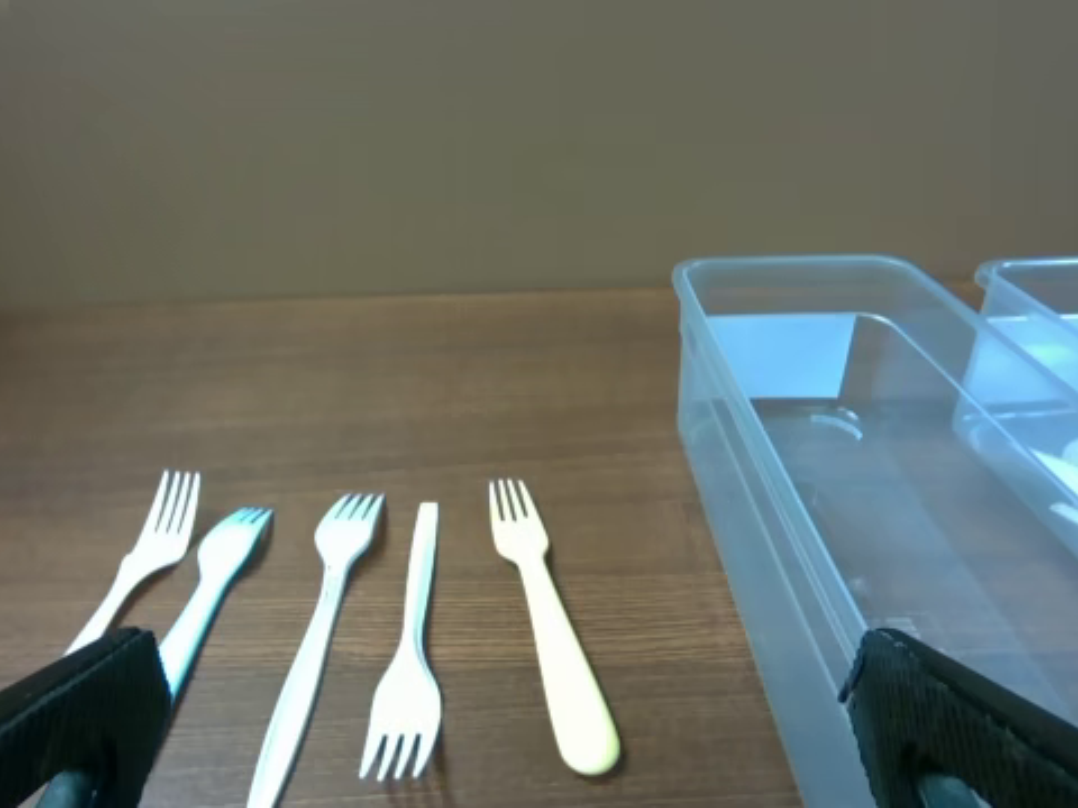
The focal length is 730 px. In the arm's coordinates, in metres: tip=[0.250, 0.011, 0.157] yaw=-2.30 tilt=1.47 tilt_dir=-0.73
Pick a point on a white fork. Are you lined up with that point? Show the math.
White fork: at (405, 721)
Spot straight below the gripper: below the image
Error right in the image ≈ -0.045 m
Error up in the image ≈ 0.107 m
Image right, in the arm's axes = (cos(yaw), sin(yaw)) = (cos(-2.30), sin(-2.30)) = (-0.666, -0.746)
Image up, in the arm's axes = (-sin(yaw), cos(yaw)) = (0.746, -0.666)
Move = error right × image right + error up × image up = -0.045 × (-0.666, -0.746) + 0.107 × (0.746, -0.666) = (0.110, -0.038) m
New position = tip + move = (0.250, 0.011) + (0.110, -0.038) = (0.360, -0.027) m
Length of the move = √(0.110² + (-0.038)²) = 0.116 m
Lined up (within 0.02 m)? 0.116 ≥ 0.02, so no
